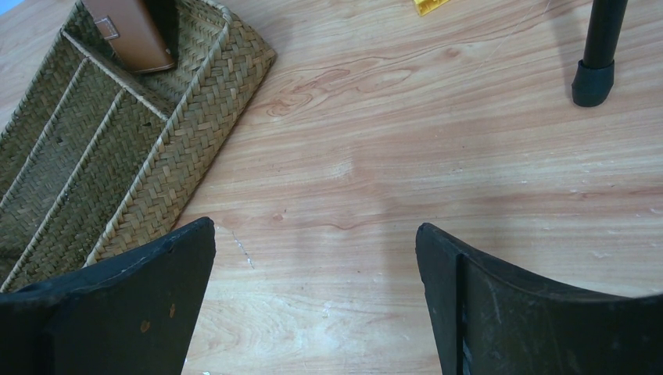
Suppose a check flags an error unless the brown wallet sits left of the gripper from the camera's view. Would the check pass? yes
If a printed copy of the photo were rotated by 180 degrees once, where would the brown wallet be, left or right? right
